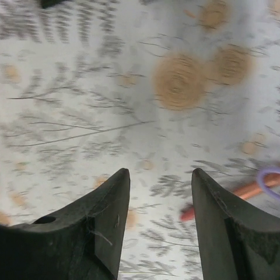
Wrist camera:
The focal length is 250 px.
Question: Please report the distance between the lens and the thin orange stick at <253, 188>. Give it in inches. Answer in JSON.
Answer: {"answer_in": 8.0}

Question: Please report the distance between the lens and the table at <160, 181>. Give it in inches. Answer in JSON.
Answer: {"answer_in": 9.1}

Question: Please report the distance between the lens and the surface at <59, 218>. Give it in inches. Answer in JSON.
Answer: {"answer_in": 3.1}

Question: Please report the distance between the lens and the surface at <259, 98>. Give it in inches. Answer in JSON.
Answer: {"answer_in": 7.4}

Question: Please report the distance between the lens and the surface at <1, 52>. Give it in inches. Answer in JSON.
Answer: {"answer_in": 9.2}

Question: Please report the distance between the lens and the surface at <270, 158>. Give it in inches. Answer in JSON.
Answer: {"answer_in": 7.8}

